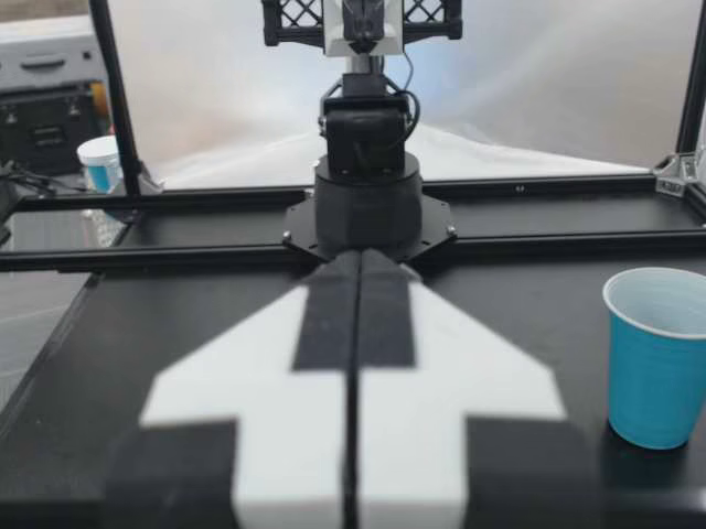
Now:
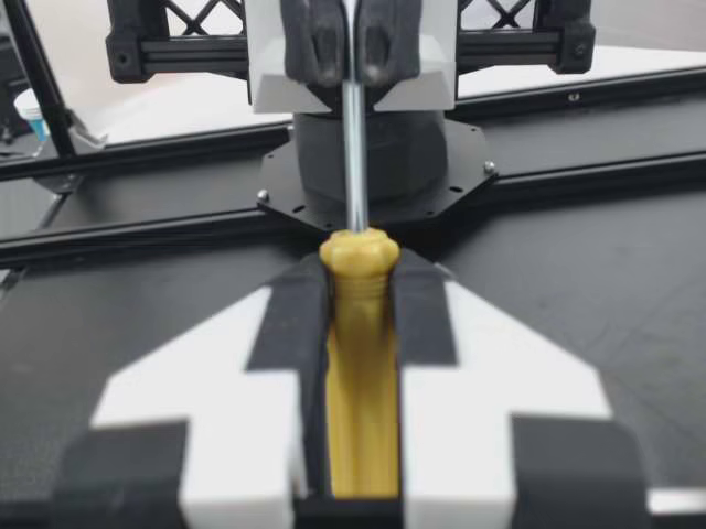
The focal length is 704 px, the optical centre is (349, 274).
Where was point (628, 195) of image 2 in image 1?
[546, 259]
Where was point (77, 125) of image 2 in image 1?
[144, 172]
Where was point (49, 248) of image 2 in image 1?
[124, 259]
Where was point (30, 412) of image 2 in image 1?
[122, 360]
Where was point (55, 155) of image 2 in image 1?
[125, 194]
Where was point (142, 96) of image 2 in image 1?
[194, 156]
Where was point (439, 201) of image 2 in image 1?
[413, 249]
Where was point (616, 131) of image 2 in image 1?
[546, 215]
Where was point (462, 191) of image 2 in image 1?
[430, 244]
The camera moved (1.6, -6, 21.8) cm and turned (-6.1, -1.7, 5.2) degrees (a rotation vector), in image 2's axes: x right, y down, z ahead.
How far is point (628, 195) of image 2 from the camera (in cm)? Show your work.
Match in image 1: (546, 259)
Lens distortion: small
With the camera's turn undone = (546, 259) rotated by (6.1, 1.7, -5.2) degrees = (565, 164)
Shift in x = 565 − 628 = -63 px
Pixels from centre = 565 − 349 = 216 px
Depth = (focal length × move right − pixels from centre × move ahead) ÷ shift = (704 × 1.6 − 216 × 21.8) ÷ (-63) = (1126.4 − 4708.8) ÷ (-63) = -3582.4 ÷ (-63) = 56.9 cm
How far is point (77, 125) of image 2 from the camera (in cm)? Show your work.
Match in image 1: (144, 172)
Lens distortion: small
With the camera's turn undone = (144, 172) rotated by (6.1, 1.7, -5.2) degrees = (151, 114)
Shift in x = 151 − 77 = 74 px
Pixels from centre = 151 − 349 = -198 px
Depth = (focal length × move right − pixels from centre × move ahead) ÷ shift = (704 × 1.6 − (-198) × 21.8) ÷ 74 = (1126.4 − (-4316.4)) ÷ 74 = 5442.8 ÷ 74 = 73.6 cm
